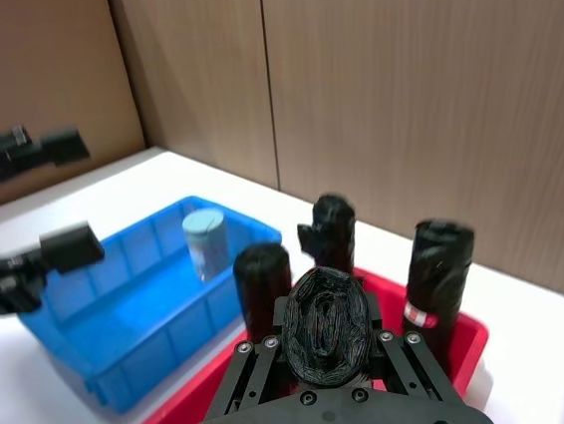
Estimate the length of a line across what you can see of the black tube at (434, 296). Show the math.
True size ≈ 4.2 cm
Endpoints: (407, 291), (461, 301)
Apparent size = √((461 - 407)² + (301 - 291)²) = 55 px
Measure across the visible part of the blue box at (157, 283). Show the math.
True size ≈ 23.4 cm
Endpoints: (64, 362), (239, 214)
Apparent size = √((239 - 64)² + (362 - 214)²) = 229 px
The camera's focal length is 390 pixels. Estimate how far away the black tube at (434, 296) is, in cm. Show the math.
Depth = focal length × true size / apparent size = 390 × 4.2 / 55 = 29.8 cm
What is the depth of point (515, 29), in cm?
37.7
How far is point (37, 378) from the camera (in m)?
0.39
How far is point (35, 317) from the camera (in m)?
0.36
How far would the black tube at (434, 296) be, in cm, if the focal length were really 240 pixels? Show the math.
Depth = focal length × true size / apparent size = 240 × 4.2 / 55 = 18.3 cm
